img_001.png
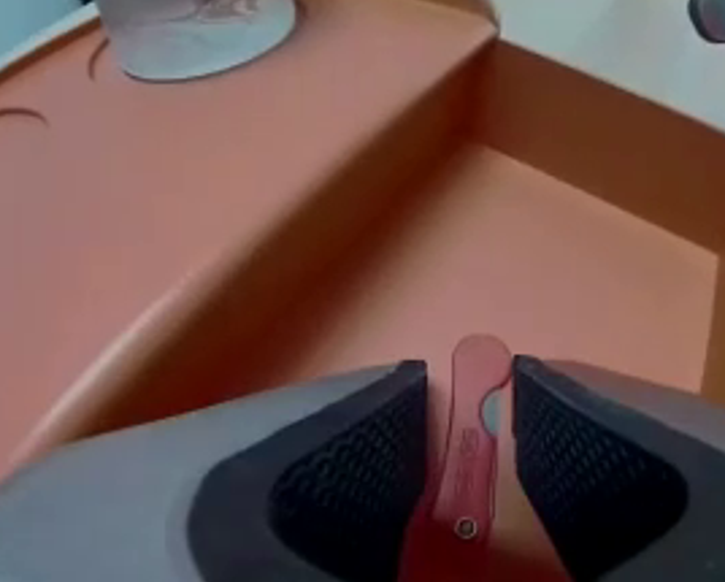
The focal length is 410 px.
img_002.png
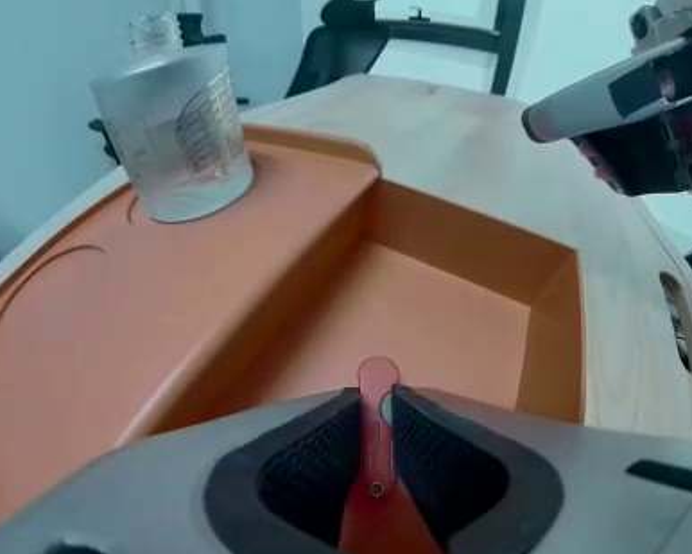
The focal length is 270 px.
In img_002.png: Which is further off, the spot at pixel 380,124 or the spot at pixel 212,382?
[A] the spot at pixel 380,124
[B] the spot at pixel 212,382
A
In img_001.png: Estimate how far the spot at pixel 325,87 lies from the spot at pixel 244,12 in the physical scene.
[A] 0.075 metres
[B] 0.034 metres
B
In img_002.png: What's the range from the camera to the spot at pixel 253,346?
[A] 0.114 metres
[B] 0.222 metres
A
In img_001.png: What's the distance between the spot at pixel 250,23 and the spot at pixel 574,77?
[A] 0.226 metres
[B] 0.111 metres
B
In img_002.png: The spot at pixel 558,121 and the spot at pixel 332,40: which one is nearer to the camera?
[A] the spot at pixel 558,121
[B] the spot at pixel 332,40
A
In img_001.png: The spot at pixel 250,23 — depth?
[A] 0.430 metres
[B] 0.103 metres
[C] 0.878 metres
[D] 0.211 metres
B
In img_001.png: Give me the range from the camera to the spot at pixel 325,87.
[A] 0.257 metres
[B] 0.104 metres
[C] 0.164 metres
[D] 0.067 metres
B
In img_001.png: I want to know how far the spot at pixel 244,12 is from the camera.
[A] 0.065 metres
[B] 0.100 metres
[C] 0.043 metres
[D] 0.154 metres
B
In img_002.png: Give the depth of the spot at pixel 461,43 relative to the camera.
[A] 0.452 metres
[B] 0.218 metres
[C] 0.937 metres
C
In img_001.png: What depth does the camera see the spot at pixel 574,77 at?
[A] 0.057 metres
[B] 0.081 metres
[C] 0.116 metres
C
